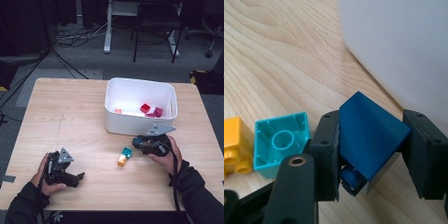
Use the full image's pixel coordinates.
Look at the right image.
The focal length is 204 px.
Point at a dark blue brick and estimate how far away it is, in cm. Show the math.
Position in the image: (370, 134)
Opposite edges: (338, 122), (383, 164)
Size in pixels = sqrt((383 - 338)**2 + (164 - 122)**2) = 62 px
Actual size ~ 2.7 cm
Depth = focal length * actual size / size in pixels = 204 * 2.7 / 62 = 8.9 cm
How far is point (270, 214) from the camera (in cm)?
4.7
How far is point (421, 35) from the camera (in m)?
0.096
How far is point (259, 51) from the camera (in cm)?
19.8
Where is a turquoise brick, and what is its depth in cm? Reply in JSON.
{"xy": [280, 142], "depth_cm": 12.1}
